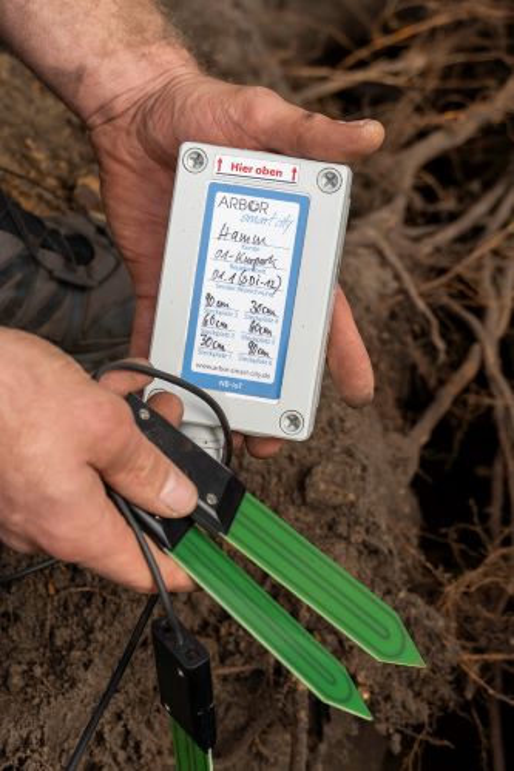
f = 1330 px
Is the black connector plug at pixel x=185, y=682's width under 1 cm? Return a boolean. False
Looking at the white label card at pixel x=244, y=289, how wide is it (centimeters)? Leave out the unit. 4.4
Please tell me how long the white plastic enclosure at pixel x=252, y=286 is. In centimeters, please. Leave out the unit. 12.4
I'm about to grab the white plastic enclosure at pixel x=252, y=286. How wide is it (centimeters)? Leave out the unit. 7.6
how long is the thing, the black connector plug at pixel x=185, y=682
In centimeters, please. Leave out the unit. 5.3
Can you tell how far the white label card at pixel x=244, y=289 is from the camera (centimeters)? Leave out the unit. 59.1
